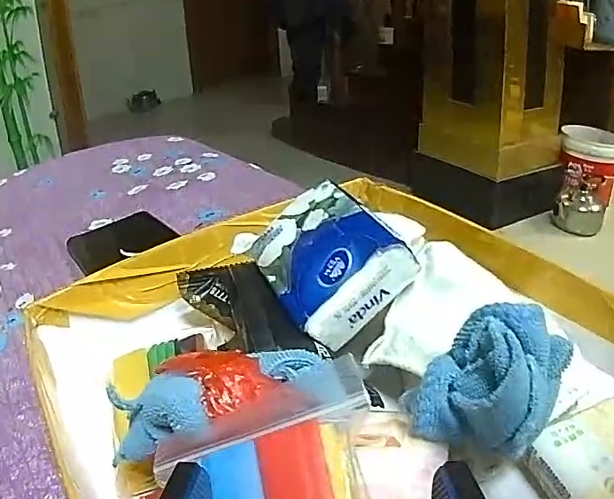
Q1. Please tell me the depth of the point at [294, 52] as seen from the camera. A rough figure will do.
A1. Maybe 11 ft.

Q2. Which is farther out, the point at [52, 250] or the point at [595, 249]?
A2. The point at [595, 249] is deeper.

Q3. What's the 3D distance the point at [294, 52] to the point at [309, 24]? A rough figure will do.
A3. The distance is about 1 ft.

